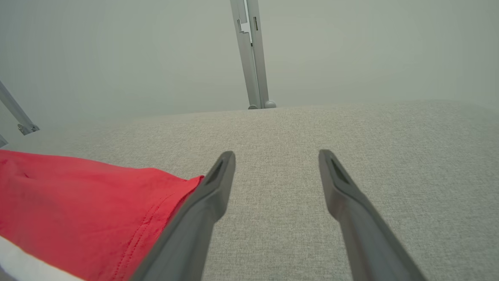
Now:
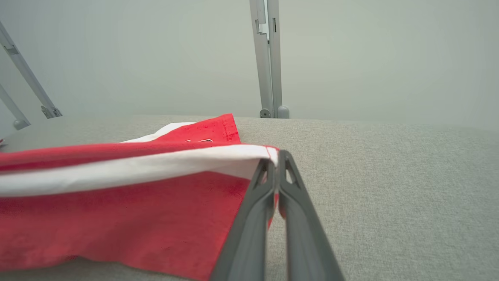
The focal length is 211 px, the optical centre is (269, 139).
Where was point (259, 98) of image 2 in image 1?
[246, 94]
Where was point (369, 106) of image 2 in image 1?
[349, 93]
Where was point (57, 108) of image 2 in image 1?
[35, 124]
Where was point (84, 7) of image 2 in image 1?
[61, 17]
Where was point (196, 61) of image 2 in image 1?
[181, 64]
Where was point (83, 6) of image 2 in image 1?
[60, 16]
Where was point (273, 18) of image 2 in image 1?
[254, 17]
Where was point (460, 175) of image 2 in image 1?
[435, 133]
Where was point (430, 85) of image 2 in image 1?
[401, 69]
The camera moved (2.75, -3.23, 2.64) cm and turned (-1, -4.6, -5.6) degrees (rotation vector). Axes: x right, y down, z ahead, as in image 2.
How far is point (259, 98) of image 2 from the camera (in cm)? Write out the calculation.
Same point in image 1: (246, 94)
Lens distortion: small
Corrected for the turn = (246, 94) rotated by (1, 4.6, 5.6) degrees = (268, 89)
Disparity in x = 268 - 259 = 9 px, too small to triangulate
Depth by eye ≈ 69.4 cm
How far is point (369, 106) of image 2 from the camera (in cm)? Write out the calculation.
Same point in image 1: (349, 93)
Lens distortion: small
Corrected for the turn = (349, 93) rotated by (1, 4.6, 5.6) degrees = (374, 97)
Disparity in y = 97 - 106 = -9 px, too small to triangulate
Depth by eye ≈ 64.3 cm
